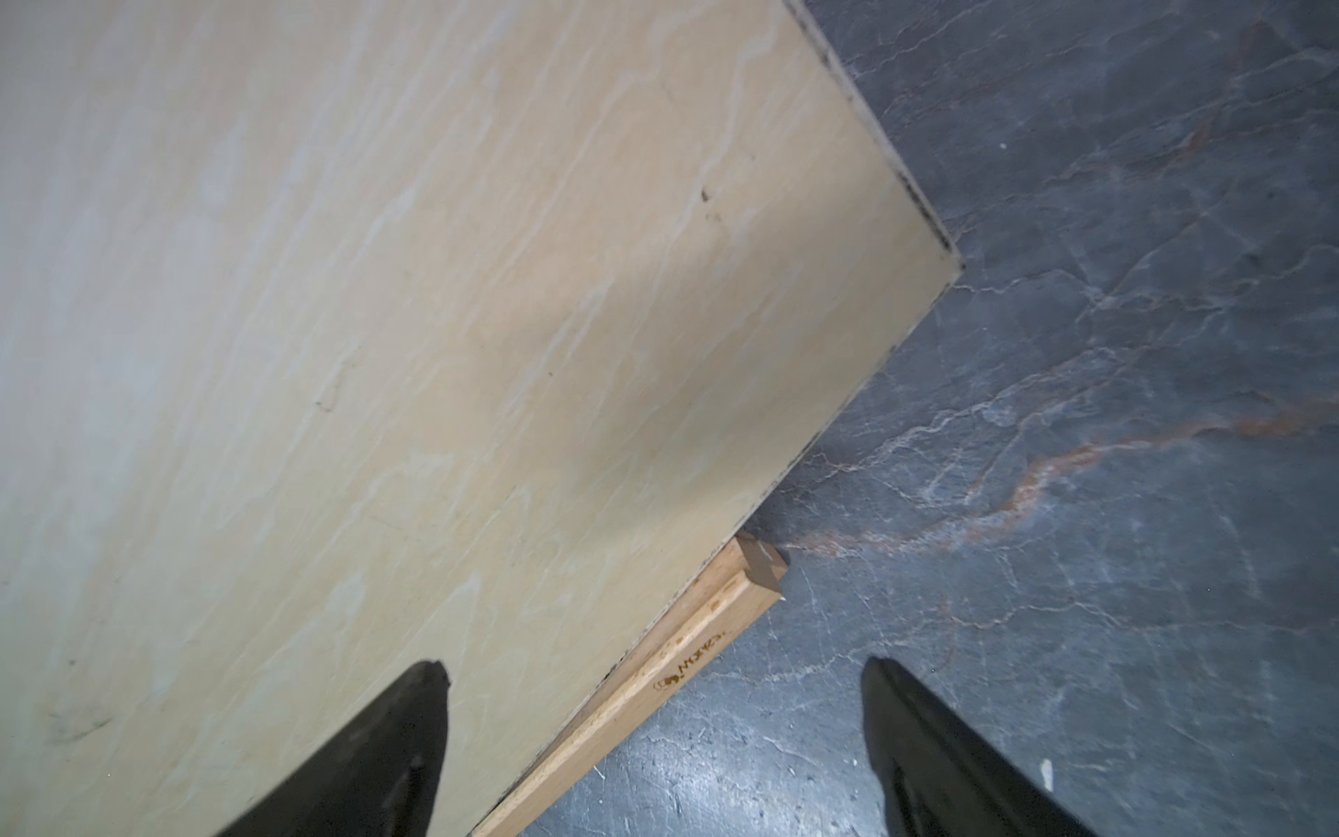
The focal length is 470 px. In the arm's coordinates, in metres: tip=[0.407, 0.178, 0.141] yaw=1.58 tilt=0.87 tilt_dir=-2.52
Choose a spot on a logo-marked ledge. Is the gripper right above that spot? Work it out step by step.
Logo-marked ledge: pixel (731, 602)
Where the gripper would land: (830, 603)
Offset right in the picture ≈ -0.018 m
Offset up in the picture ≈ 0.005 m
Picture right, in the arm's axes = (cos(yaw), sin(yaw)) = (cos(1.58), sin(1.58)) = (-0.009, 1.000)
Picture up, in the arm's axes = (-sin(yaw), cos(yaw)) = (-1.000, -0.009)
Move = offset right × picture right + offset up × picture up = -0.018 × (-0.009, 1.000) + 0.005 × (-1.000, -0.009) = (-0.005, -0.018) m
Goal = tip + move = (0.407, 0.178) + (-0.005, -0.018) = (0.402, 0.160) m
Distance to move = √((-0.005)² + (-0.018)²) = 0.019 m
Lined up (within 0.02 m)? 0.019 < 0.02, so yes
